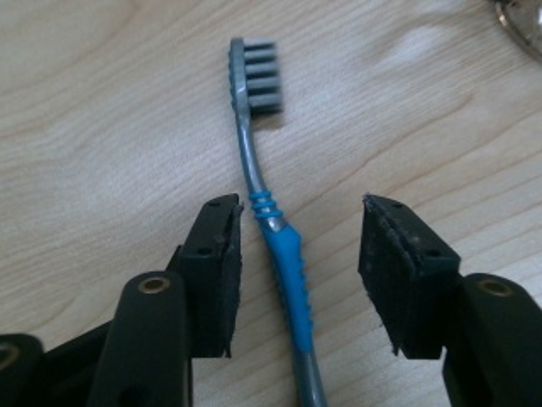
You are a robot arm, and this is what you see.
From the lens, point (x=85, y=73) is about 137 millimeters away.
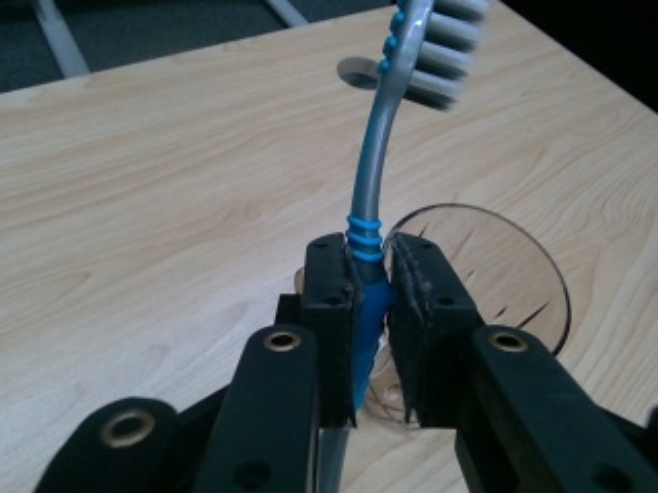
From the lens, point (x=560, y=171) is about 374 millimeters away.
